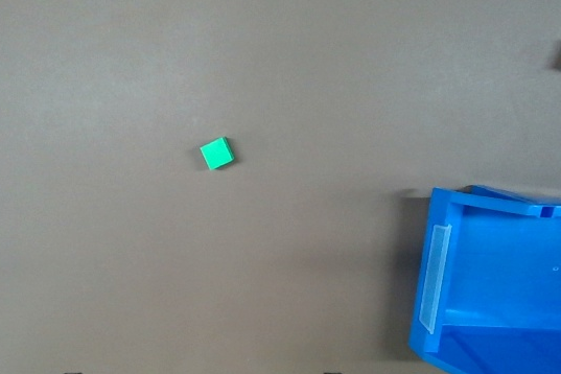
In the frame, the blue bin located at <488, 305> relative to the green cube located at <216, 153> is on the right.
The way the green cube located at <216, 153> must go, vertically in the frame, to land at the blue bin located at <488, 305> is down.
